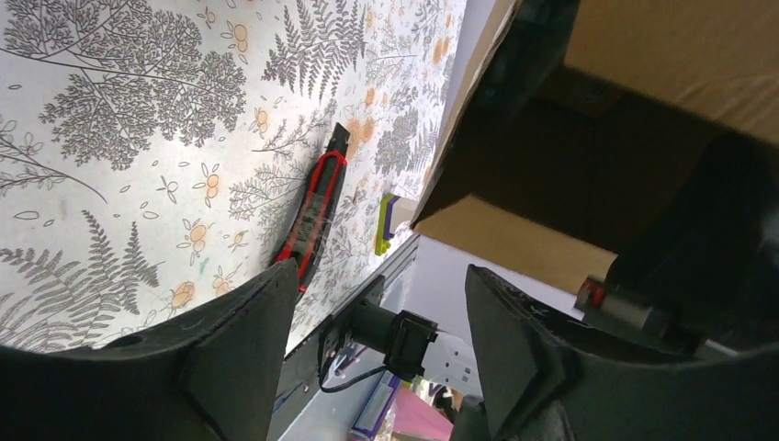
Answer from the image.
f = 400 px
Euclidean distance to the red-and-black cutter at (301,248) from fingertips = 218 mm.
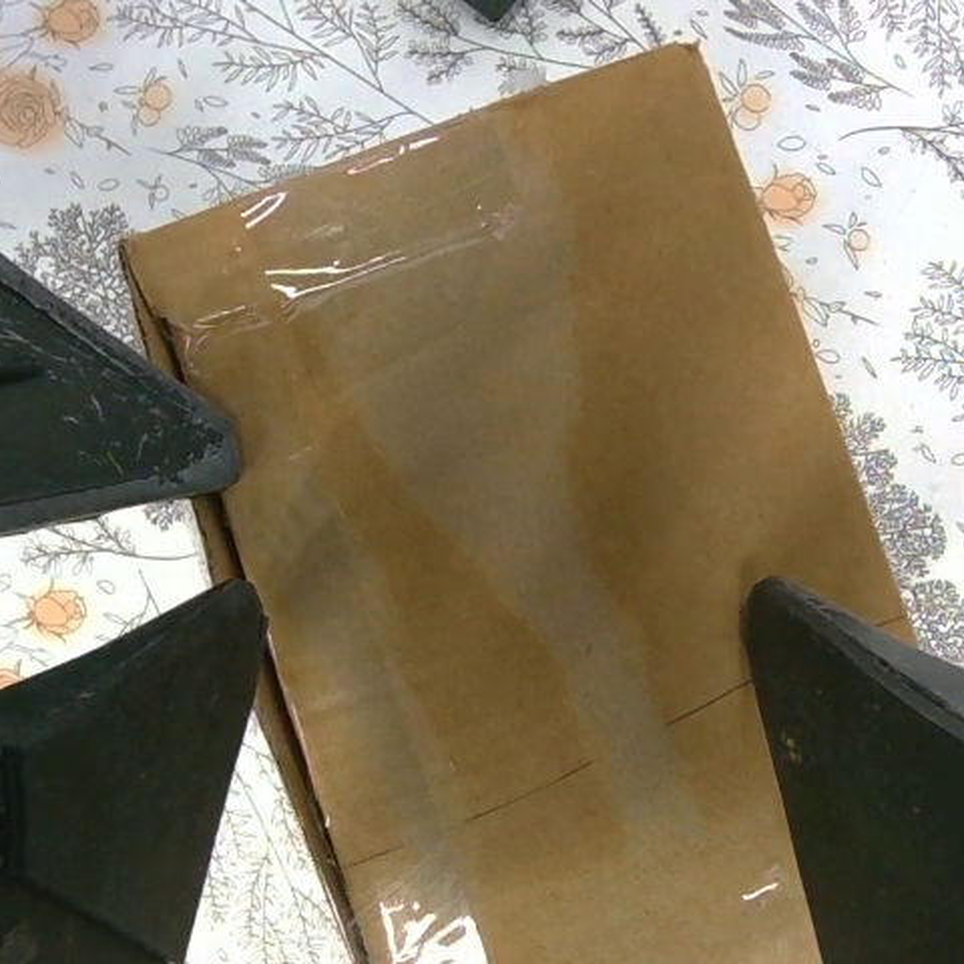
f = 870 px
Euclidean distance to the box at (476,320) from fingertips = 48 mm.
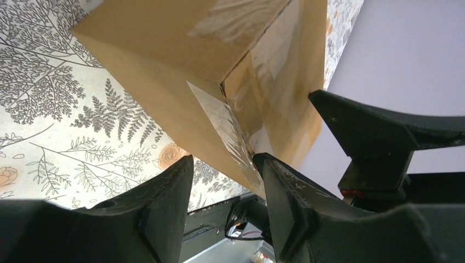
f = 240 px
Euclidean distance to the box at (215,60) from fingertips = 65 mm.
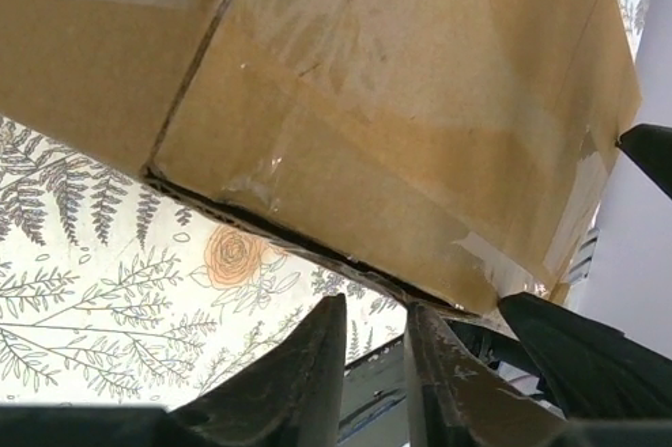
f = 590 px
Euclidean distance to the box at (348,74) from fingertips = 65 mm.
